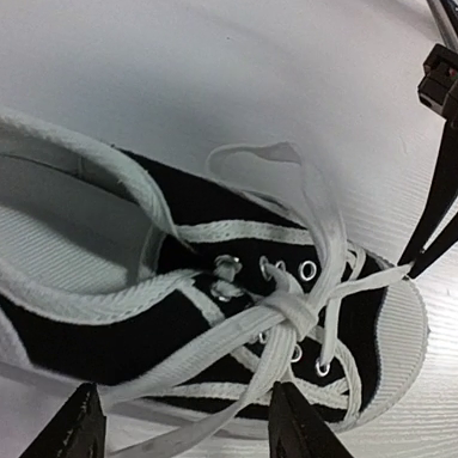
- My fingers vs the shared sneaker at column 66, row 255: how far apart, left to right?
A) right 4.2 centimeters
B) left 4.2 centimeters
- B
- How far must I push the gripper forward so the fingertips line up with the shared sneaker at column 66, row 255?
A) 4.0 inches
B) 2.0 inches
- B
